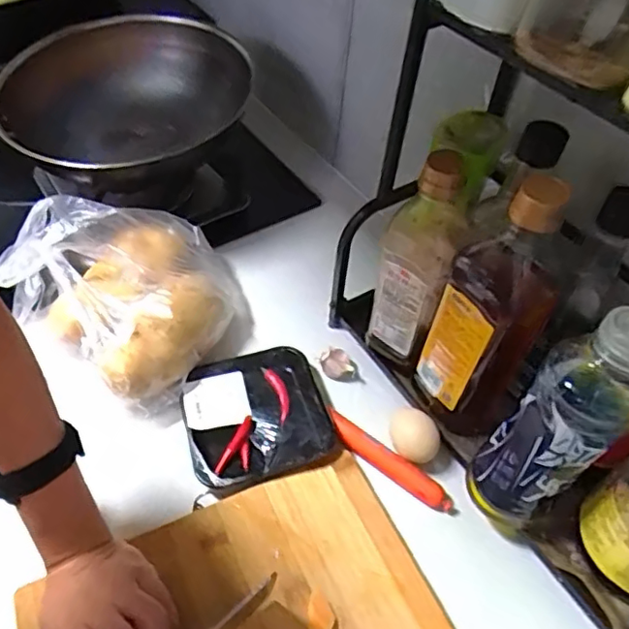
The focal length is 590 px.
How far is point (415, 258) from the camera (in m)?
0.50
